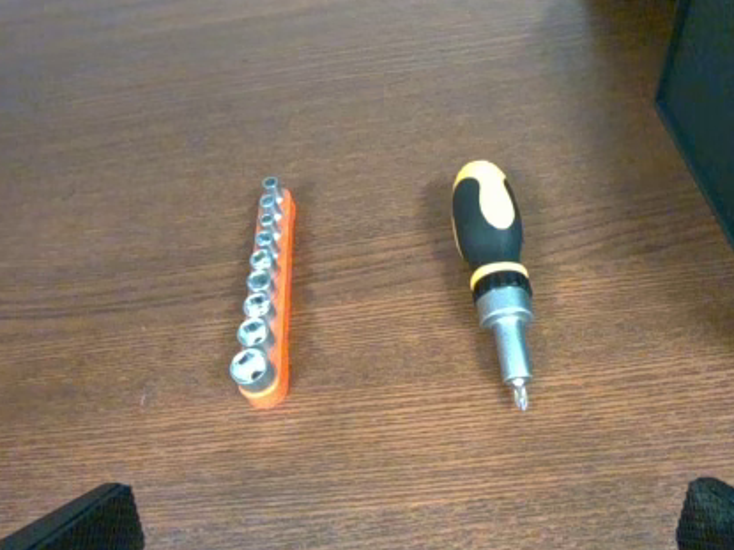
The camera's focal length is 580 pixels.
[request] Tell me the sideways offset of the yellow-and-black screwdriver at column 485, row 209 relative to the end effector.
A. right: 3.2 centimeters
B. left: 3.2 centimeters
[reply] A.
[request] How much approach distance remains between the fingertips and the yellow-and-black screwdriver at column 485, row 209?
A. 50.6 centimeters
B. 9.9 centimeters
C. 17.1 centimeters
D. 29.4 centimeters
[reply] C.
